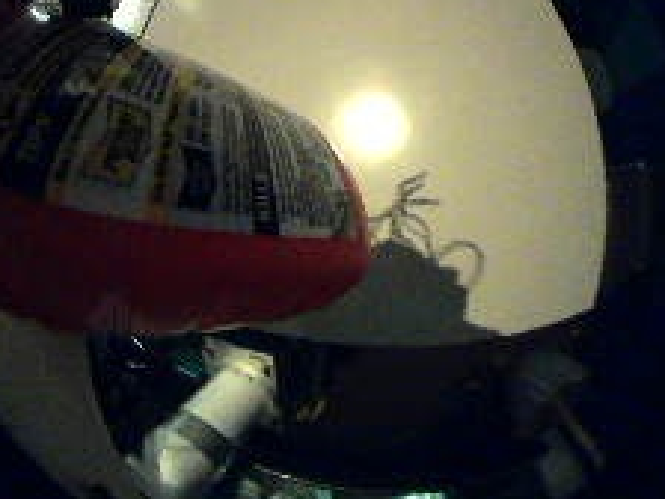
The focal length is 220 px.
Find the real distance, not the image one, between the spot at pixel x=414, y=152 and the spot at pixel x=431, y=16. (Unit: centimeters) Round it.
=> Just about 20 cm.
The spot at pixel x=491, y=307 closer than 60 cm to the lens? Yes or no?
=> yes
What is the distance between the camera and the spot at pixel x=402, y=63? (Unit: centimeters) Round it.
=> The camera is 19 cm from the spot at pixel x=402, y=63.
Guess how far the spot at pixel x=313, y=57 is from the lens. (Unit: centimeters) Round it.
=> The spot at pixel x=313, y=57 sits about 20 cm away.
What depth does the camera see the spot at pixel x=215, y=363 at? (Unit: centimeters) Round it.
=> Approximately 36 cm.
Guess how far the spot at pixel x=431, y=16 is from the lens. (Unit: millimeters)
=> Looks like 163 mm.
